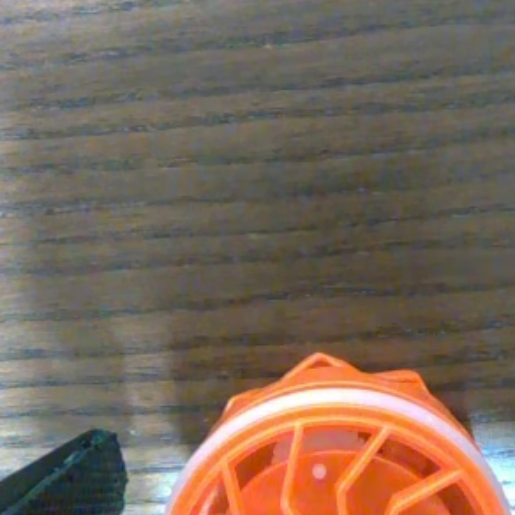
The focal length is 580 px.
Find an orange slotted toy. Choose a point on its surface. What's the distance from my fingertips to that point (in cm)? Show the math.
Where the fingertips would meet: pixel (340, 463), depth ≈ 9.5 cm
Orange slotted toy: pixel (337, 485), depth ≈ 7.8 cm
Forward = object depth − fingertip depth = 7.8 − 9.5 = -1.7 cm
Right of the fingertips ≈ 0.0 cm
Down from the fingertips ≈ -0.3 cm
Straight-line distance = √(forward² + right² + down²) = √((-1.7)² + 0.0² + (-0.3)²) = 1.7 cm
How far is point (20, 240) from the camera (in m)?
0.10
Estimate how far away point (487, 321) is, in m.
0.10
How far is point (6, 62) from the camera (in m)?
0.10
